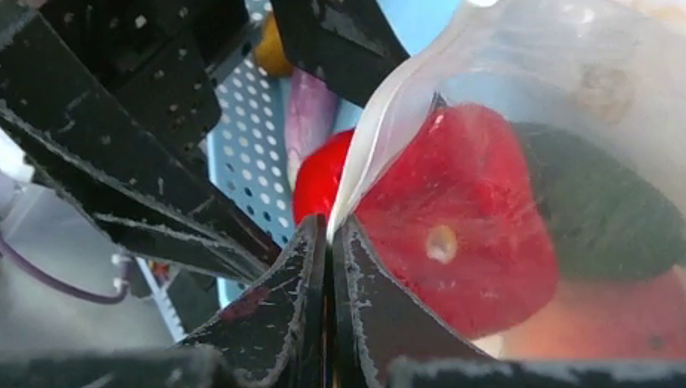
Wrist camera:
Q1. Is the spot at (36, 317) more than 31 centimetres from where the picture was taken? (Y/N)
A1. Y.

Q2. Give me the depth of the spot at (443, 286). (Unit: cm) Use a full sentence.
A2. The depth at the spot at (443, 286) is 15.6 centimetres.

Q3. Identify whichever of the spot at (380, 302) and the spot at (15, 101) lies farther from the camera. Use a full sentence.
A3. Between the spot at (15, 101) and the spot at (380, 302), the one that lies farther from the camera is the spot at (15, 101).

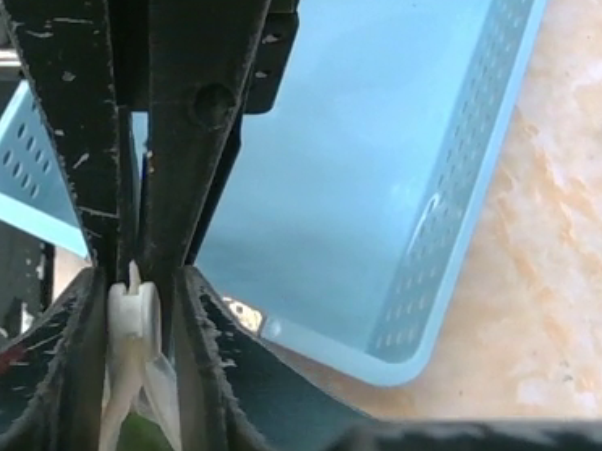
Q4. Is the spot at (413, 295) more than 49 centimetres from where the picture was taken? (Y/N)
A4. N.

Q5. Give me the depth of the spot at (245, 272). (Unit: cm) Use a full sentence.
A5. The depth at the spot at (245, 272) is 37.9 centimetres.

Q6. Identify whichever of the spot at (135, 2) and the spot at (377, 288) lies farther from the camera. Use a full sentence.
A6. Between the spot at (377, 288) and the spot at (135, 2), the one that lies farther from the camera is the spot at (377, 288).

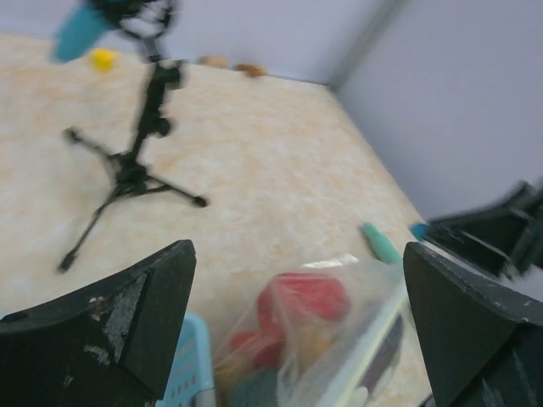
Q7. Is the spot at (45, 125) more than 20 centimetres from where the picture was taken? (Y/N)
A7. Y.

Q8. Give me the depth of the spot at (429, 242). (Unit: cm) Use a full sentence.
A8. The depth at the spot at (429, 242) is 35.1 centimetres.

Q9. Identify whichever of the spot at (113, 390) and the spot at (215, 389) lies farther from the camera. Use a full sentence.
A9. Between the spot at (215, 389) and the spot at (113, 390), the one that lies farther from the camera is the spot at (215, 389).

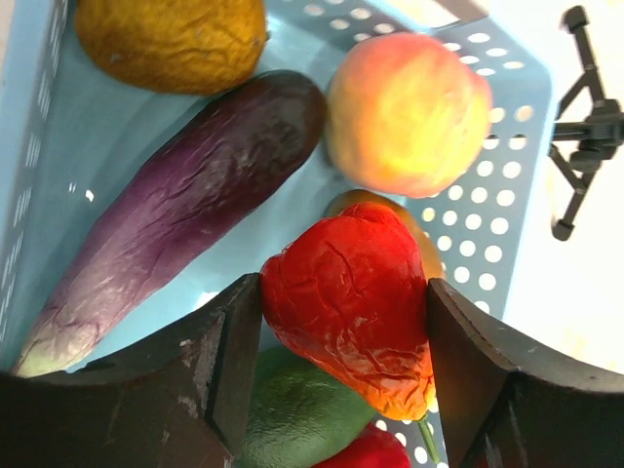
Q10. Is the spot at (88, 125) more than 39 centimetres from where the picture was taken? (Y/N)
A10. N.

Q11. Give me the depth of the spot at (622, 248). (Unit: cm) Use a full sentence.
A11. The depth at the spot at (622, 248) is 47.8 centimetres.

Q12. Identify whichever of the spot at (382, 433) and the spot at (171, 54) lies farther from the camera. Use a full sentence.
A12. Between the spot at (171, 54) and the spot at (382, 433), the one that lies farther from the camera is the spot at (382, 433).

